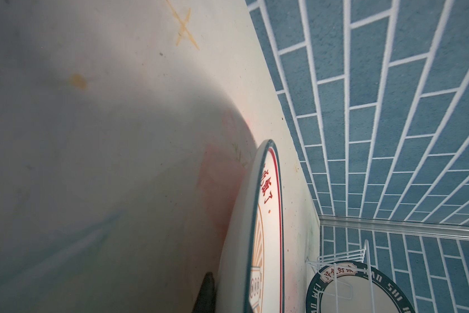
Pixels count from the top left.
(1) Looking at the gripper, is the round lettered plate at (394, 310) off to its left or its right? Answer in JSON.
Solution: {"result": "right"}
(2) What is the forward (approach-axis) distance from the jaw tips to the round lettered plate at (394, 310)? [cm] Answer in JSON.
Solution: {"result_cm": 12.4}
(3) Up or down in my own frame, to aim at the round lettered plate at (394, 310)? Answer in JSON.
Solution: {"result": "down"}
